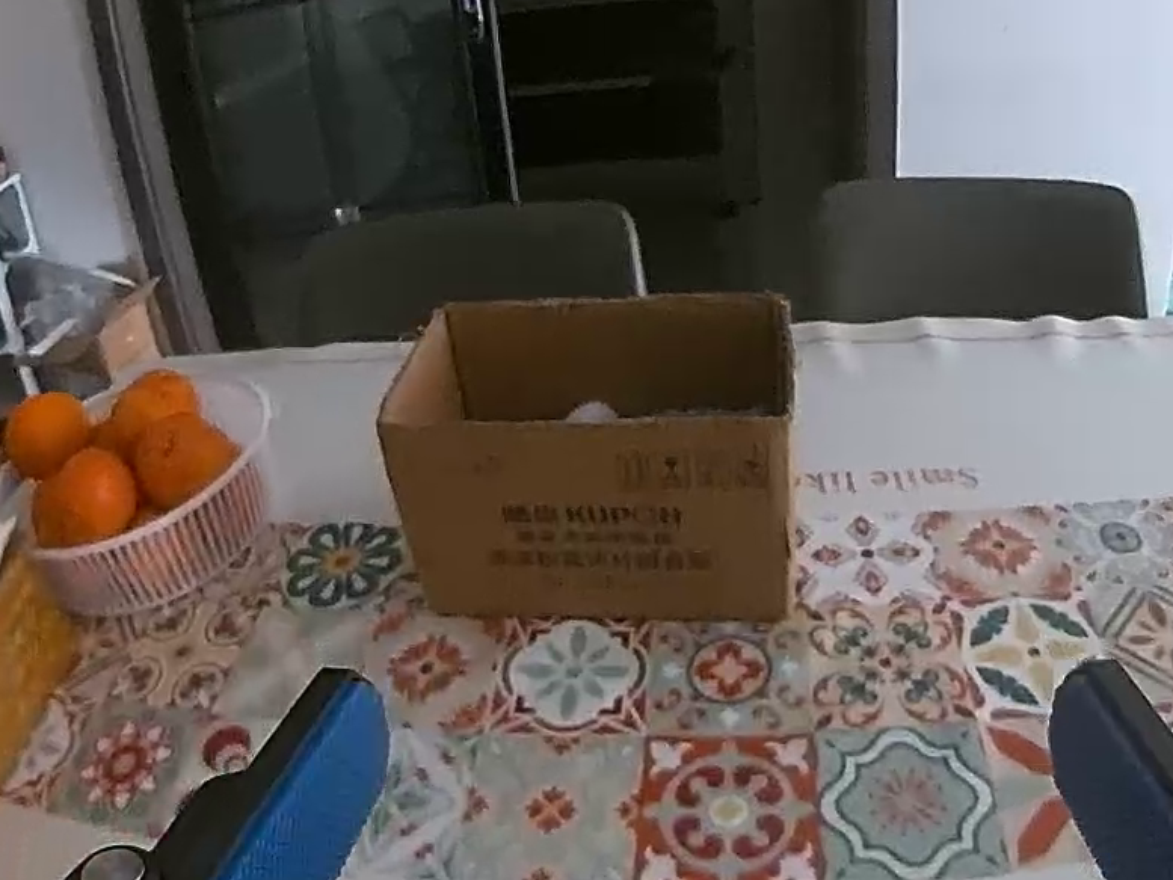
Prompt: If something struck the woven tissue box @ column 8, row 676 on its right as seen in the photo, would the woven tissue box @ column 8, row 676 move toward the middle or the edge of the frame?
Response: the edge

Prompt: Placing a thin print of this photo face down on a lightbox and looking down through the paper, which side would the woven tissue box @ column 8, row 676 appear on: right or left?
Response: right

